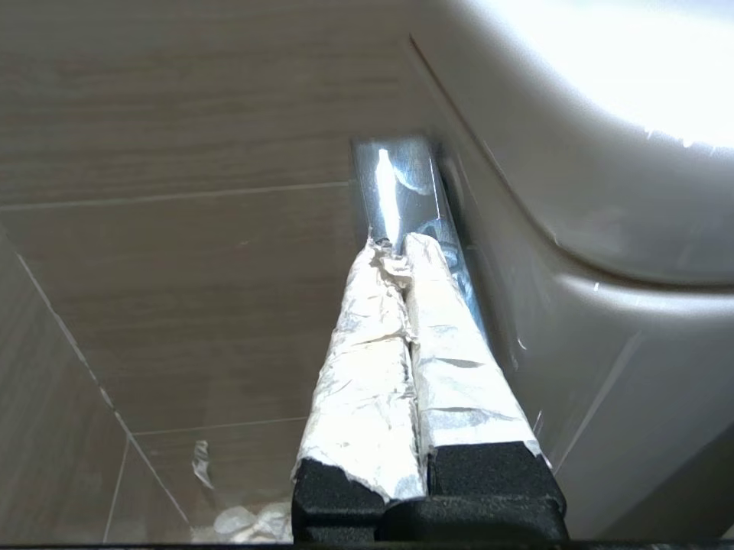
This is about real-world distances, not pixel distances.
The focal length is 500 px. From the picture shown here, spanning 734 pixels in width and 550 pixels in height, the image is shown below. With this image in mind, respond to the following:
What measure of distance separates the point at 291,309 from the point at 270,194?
146 millimetres

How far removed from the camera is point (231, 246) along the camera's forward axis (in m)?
0.464

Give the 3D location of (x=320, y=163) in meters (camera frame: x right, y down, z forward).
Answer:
(-0.040, -0.097, 0.432)

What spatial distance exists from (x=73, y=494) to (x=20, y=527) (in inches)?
3.75

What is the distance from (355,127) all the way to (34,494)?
410 mm

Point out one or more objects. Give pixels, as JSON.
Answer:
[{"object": "chrome-rimmed bin", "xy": [397, 182]}]

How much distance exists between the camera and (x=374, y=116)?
1.340ft

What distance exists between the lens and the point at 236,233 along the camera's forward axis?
17.99 inches

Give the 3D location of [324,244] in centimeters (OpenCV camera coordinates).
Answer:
(-4.1, -2.9, 48.9)

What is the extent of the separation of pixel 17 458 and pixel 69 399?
0.345 ft

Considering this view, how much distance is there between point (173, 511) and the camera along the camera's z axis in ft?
2.521

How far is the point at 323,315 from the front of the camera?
1.816ft

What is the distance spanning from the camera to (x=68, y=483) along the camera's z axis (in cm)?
46.1

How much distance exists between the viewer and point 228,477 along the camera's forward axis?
749 mm

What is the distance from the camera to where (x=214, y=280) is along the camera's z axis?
48.8 cm
